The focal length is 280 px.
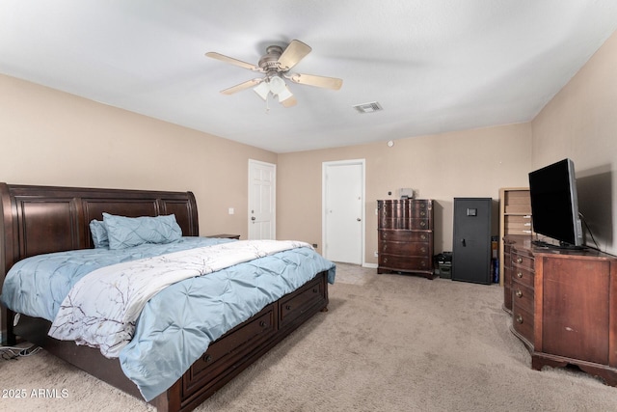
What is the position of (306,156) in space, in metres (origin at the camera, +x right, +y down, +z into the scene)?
(-0.05, -1.07, 6.05)

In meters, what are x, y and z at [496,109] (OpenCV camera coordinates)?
(2.40, -1.24, 3.55)

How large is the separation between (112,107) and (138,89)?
75 cm

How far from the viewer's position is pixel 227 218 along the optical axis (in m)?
4.98

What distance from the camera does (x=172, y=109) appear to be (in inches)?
138

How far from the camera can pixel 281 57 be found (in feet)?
6.40

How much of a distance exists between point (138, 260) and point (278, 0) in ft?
6.58

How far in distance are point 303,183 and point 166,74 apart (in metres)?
3.77

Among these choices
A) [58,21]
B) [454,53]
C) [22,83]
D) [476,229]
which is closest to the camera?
[58,21]

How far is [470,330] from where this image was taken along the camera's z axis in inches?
105

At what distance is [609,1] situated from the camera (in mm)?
1672

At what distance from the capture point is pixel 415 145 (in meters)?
4.96

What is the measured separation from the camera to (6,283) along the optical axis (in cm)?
225

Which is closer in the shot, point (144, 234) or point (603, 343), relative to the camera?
point (603, 343)

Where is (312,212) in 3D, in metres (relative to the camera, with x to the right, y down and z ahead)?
(0.09, 0.15, 5.99)

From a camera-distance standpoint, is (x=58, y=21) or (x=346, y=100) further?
(x=346, y=100)

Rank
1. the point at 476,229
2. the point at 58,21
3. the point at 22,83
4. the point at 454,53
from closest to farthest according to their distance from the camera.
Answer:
1. the point at 58,21
2. the point at 454,53
3. the point at 22,83
4. the point at 476,229

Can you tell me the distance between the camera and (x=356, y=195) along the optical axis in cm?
559

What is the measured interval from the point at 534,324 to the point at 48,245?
4219 mm

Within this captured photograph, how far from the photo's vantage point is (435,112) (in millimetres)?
3619

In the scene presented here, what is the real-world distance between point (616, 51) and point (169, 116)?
4448 millimetres

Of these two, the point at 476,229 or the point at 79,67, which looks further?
the point at 476,229

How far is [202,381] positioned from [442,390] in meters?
1.54
